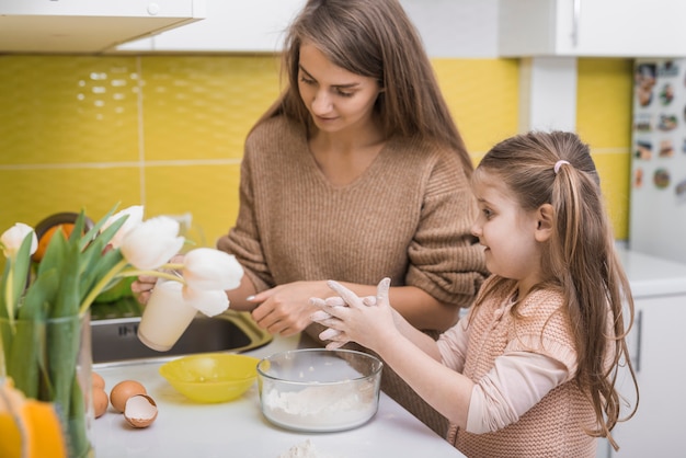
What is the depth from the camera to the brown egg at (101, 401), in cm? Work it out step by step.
Opposite edges: (96, 387), (98, 418)
Physical size across the view ≈ 4.8 cm
Size in the image = √((98 - 96)² + (418 - 387)²) = 31 px
Focal length ≈ 870 px
Depth = focal length × physical size / size in the image = 870 × 4.8 / 31 = 134.7 cm
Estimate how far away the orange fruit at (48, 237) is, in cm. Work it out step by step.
Opposite edges: (32, 258), (74, 224)
Physical size across the view ≈ 12.3 cm
Size in the image = √((74 - 32)² + (258 - 224)²) = 54 px
Depth = focal length × physical size / size in the image = 870 × 12.3 / 54 = 198.2 cm
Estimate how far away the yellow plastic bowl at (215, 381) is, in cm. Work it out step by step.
Opposite edges: (160, 374), (257, 374)
Physical size across the view ≈ 16.9 cm
Size in the image = 257 - 160 = 97 px
Depth = focal length × physical size / size in the image = 870 × 16.9 / 97 = 151.6 cm
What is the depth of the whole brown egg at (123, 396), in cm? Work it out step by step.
Opposite edges: (112, 406), (141, 384)
Physical size across the view ≈ 5.8 cm
Size in the image = √((141 - 112)² + (406 - 384)²) = 36 px
Depth = focal length × physical size / size in the image = 870 × 5.8 / 36 = 140.2 cm
